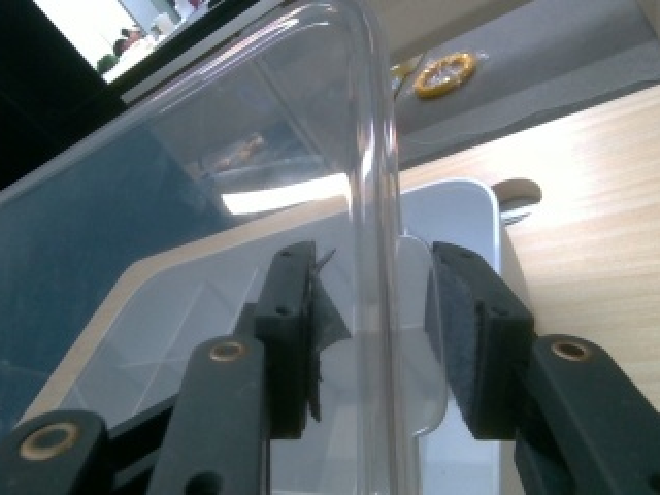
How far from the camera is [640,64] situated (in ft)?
4.426

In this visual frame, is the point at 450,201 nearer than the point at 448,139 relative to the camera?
Yes

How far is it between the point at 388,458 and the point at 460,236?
0.202 meters

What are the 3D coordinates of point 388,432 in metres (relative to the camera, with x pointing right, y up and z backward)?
(0.010, -0.032, -0.079)

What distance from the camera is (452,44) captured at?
2.122 meters

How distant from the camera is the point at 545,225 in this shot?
0.955ft

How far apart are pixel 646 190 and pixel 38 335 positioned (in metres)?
0.373

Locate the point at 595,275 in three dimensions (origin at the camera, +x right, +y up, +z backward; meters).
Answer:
(0.149, -0.016, -0.250)

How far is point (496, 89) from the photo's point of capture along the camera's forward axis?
1.676 metres

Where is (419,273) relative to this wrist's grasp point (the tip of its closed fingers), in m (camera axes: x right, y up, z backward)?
(0.009, 0.001, 0.021)

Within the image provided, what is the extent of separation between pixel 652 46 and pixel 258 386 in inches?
69.94

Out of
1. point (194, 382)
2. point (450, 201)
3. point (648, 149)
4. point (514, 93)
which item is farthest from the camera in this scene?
point (514, 93)

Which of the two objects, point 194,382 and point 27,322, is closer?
point 194,382

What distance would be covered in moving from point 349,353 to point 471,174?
31.0 cm

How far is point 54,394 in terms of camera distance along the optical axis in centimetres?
26.7

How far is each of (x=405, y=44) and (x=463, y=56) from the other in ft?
2.173

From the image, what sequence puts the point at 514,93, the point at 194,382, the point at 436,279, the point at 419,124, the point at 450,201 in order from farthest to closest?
1. the point at 419,124
2. the point at 514,93
3. the point at 450,201
4. the point at 436,279
5. the point at 194,382

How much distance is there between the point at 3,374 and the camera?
0.859 feet

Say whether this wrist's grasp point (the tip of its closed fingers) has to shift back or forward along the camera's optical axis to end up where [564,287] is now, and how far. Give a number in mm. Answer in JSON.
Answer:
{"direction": "forward", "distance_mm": 142}

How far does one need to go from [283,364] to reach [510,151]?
1.108ft

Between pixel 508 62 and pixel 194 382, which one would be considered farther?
pixel 508 62

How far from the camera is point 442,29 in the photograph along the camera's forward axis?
1.325m

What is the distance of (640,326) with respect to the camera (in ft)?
0.718

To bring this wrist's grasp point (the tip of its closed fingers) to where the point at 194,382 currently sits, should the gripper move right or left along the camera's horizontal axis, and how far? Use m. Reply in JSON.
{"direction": "left", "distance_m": 0.028}

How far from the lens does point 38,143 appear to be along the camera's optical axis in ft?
4.332

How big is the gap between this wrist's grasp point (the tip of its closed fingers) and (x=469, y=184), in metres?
0.147

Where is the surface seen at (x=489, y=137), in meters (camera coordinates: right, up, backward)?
(0.539, 0.372, -1.506)
